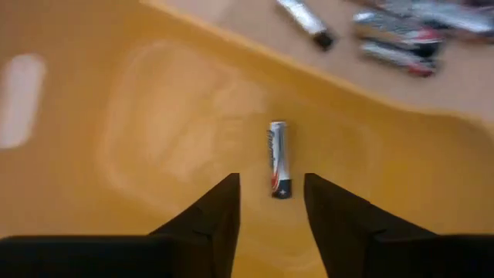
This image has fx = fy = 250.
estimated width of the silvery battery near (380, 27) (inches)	0.6
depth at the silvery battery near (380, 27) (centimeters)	14.4
